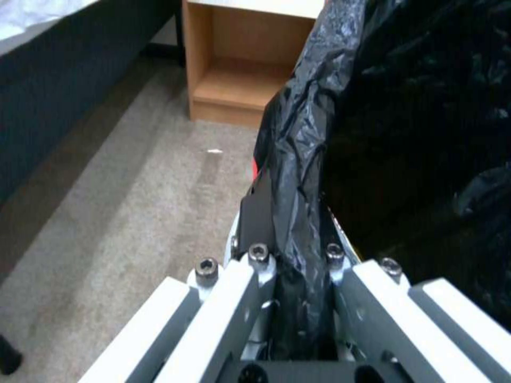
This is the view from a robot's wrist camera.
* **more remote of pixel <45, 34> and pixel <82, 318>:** Pixel <82, 318>.
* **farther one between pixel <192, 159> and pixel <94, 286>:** Pixel <192, 159>.
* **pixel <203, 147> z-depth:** 79.5 cm.
